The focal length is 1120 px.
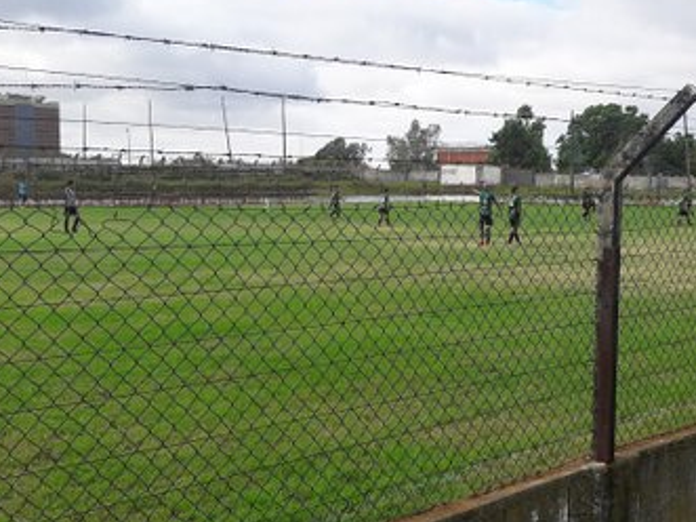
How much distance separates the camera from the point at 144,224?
132 inches

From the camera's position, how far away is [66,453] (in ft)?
19.2

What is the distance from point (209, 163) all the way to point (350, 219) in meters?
1.09

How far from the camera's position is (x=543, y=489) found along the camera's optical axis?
163 inches

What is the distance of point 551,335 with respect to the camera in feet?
30.7

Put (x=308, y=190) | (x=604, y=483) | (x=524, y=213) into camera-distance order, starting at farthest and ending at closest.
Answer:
(x=524, y=213)
(x=604, y=483)
(x=308, y=190)

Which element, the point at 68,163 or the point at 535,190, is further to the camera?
the point at 535,190

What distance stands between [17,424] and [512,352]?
3.88 meters

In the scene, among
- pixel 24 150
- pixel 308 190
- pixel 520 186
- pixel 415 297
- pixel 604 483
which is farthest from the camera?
pixel 415 297

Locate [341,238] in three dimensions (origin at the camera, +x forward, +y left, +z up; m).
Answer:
(4.63, 0.02, 0.09)

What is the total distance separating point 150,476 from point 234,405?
1473mm

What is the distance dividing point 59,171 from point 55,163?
0.02 m

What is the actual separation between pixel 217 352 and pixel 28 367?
1.39m

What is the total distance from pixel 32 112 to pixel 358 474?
8.89ft

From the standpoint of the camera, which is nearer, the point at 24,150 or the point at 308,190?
the point at 24,150

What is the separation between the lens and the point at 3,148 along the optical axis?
2770 millimetres

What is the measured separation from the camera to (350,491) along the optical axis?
200 inches

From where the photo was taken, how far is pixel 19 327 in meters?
10.3

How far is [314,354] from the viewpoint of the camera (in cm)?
859

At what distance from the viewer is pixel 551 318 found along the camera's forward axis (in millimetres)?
10492

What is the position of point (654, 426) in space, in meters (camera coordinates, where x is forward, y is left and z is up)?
(5.81, -1.63, -0.88)

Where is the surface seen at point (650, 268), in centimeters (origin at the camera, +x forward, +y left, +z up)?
(1075, -297, -7)

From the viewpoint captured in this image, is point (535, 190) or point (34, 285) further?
point (34, 285)
